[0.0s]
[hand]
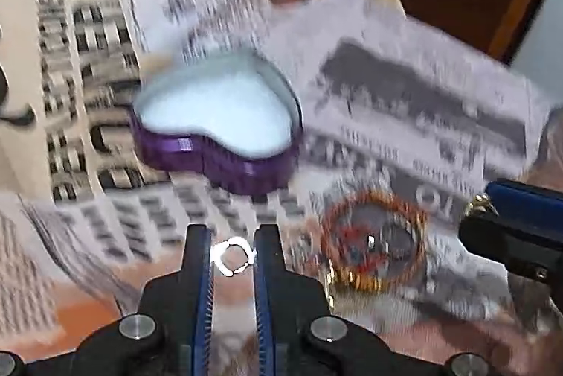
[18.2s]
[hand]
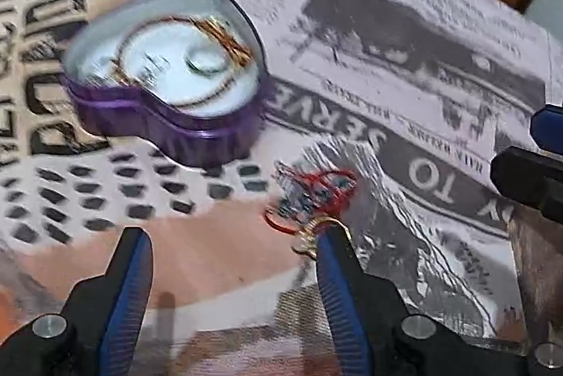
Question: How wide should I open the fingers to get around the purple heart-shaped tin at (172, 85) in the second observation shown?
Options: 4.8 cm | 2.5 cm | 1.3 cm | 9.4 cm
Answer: 9.4 cm

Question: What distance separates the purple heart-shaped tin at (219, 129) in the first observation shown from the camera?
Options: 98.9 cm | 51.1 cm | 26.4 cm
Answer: 26.4 cm

